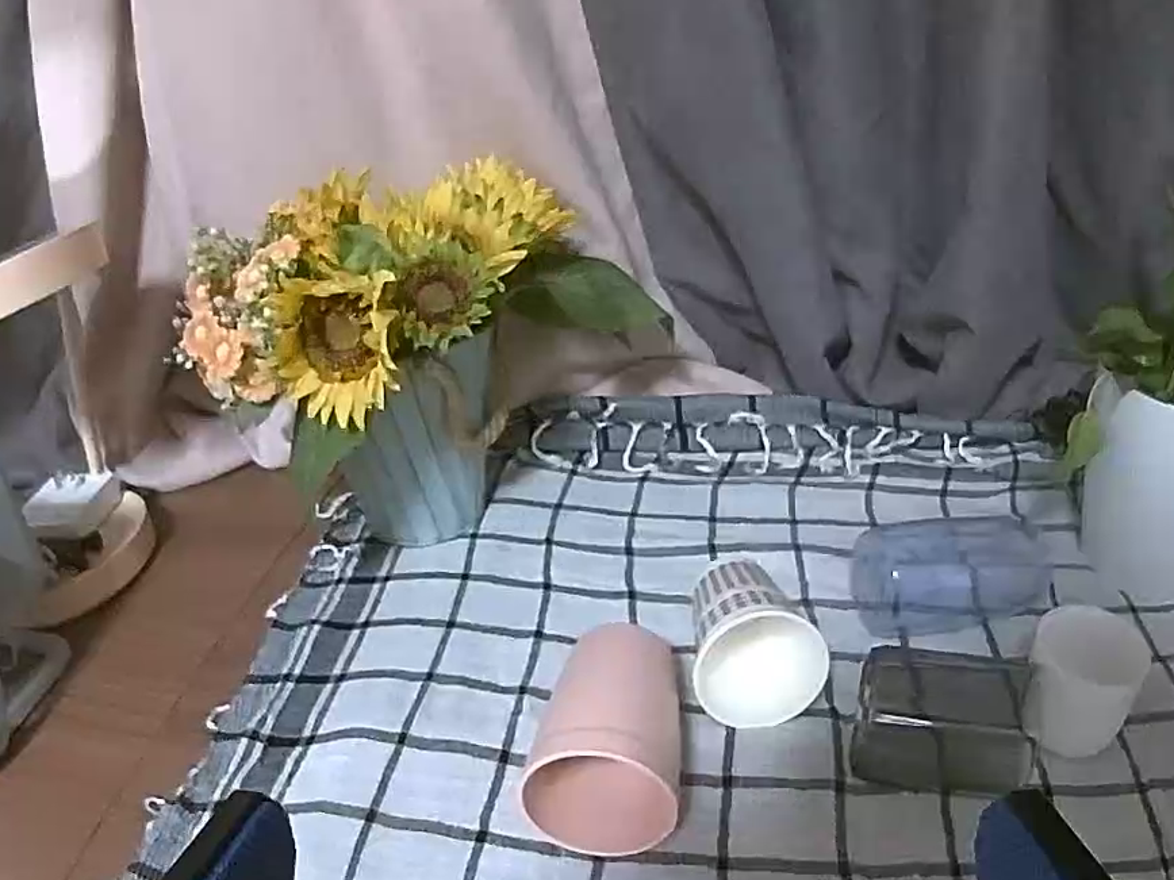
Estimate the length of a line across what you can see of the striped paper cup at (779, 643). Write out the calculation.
Real size ≈ 7.2 cm
Endpoints: (695, 643), (827, 643)
Size in pixels = 827 − 695 = 132 px
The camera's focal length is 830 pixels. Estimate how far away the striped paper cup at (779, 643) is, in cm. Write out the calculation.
Distance from the camera = focal length × real size ÷ size in pixels = 830 × 7.2 ÷ 132 = 45.3 cm
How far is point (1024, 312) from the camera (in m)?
0.58
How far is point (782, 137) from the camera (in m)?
0.54
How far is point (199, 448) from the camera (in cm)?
75.7
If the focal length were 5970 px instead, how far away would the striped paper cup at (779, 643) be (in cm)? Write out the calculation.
Distance from the camera = focal length × real size ÷ size in pixels = 5970 × 7.2 ÷ 132 = 325.6 cm
